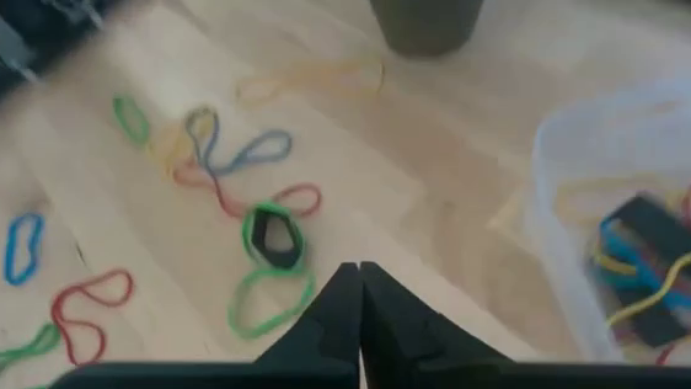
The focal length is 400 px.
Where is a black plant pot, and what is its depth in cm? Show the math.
Pixel: (426, 25)
Edge pixels: (381, 28), (473, 28)
Apparent span = 473 − 381 = 92 px
Real span ≈ 7.6 cm
Depth = focal length × real span / apparent span = 400 × 7.6 / 92 = 33.0 cm
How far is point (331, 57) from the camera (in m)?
0.38
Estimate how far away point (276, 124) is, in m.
0.36
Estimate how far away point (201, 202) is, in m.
0.35
